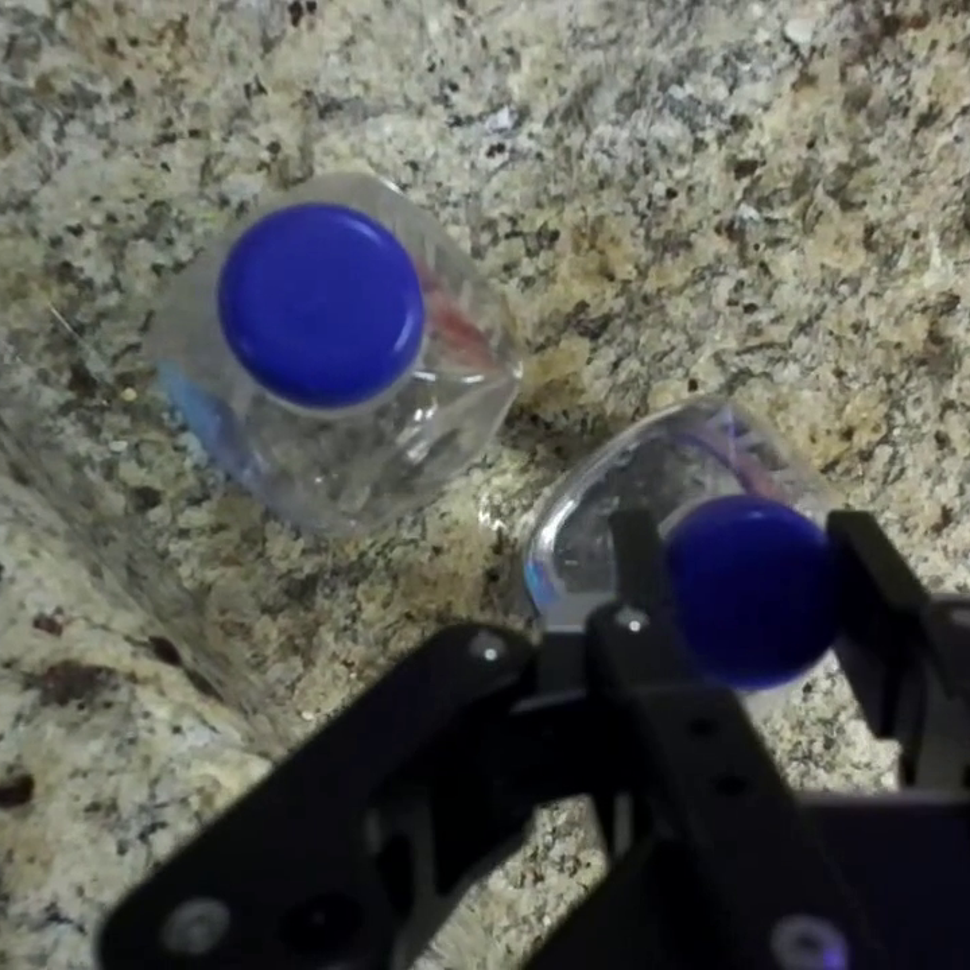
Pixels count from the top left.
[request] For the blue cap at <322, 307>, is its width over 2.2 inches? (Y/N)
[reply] N
